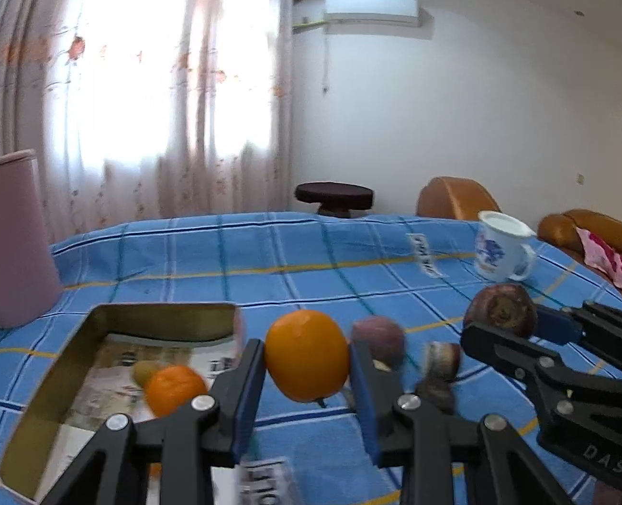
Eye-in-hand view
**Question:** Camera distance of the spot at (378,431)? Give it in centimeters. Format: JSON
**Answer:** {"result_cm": 6.6}

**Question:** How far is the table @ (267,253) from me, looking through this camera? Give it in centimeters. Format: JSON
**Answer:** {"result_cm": 40.8}

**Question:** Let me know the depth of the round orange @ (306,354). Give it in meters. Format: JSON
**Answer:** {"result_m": 0.103}

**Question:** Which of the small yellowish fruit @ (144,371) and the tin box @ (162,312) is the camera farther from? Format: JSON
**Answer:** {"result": "tin box"}

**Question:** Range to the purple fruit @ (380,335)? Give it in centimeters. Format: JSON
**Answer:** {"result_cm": 21.4}

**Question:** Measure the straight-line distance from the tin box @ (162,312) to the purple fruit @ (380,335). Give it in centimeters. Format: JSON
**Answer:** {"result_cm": 18.8}

